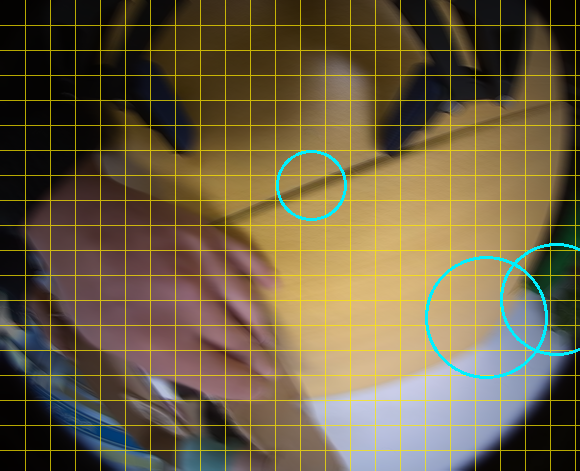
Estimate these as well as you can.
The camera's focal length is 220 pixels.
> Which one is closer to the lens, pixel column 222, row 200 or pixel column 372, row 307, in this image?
pixel column 222, row 200
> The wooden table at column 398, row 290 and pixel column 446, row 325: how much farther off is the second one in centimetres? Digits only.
7.7
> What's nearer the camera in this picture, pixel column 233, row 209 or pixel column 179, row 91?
pixel column 179, row 91
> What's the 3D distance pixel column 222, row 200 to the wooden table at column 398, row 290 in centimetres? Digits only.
18.2
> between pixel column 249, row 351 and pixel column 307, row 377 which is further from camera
pixel column 307, row 377
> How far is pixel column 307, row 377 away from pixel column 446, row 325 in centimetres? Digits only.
29.0
